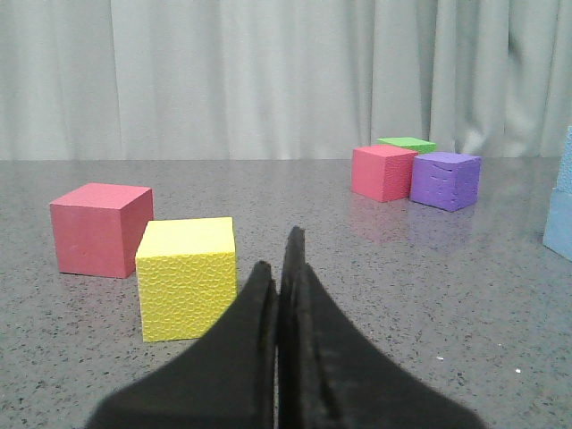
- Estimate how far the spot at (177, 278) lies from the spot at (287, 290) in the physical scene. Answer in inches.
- The actual distance between the spot at (287, 290) and the spot at (177, 278) is close to 6.7 inches.
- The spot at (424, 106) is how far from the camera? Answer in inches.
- From the lens, the spot at (424, 106) is about 31.4 inches away.
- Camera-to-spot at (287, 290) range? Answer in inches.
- From where the picture was taken, the spot at (287, 290) is about 4.6 inches away.
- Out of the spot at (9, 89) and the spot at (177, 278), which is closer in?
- Out of the spot at (9, 89) and the spot at (177, 278), closest to the camera is the spot at (177, 278).
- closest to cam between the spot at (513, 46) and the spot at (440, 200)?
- In the comparison between the spot at (513, 46) and the spot at (440, 200), the closer to the camera is the spot at (440, 200).
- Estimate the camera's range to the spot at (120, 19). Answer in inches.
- In this image, the depth of the spot at (120, 19) is roughly 27.8 inches.
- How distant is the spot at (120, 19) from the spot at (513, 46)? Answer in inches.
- The straight-line distance between the spot at (513, 46) and the spot at (120, 19) is 26.8 inches.
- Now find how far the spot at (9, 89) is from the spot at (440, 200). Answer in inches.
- Between the spot at (440, 200) and the spot at (9, 89), the distance is 27.4 inches.
